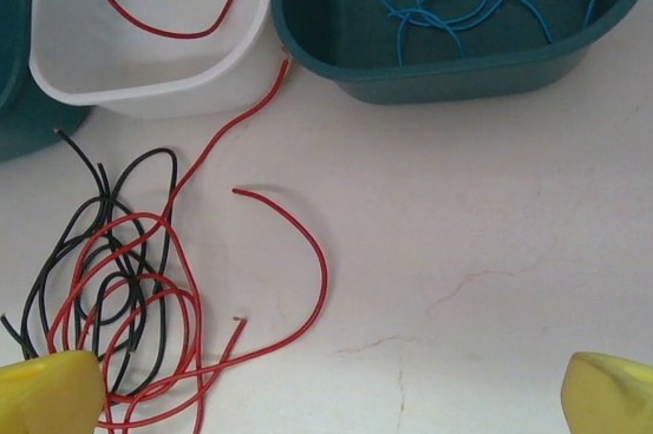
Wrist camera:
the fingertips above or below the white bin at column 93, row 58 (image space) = below
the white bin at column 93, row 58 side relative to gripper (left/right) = left
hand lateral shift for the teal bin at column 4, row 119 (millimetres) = left by 201
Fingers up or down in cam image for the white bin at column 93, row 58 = up
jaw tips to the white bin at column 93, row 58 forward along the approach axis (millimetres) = 262
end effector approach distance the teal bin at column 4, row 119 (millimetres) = 206
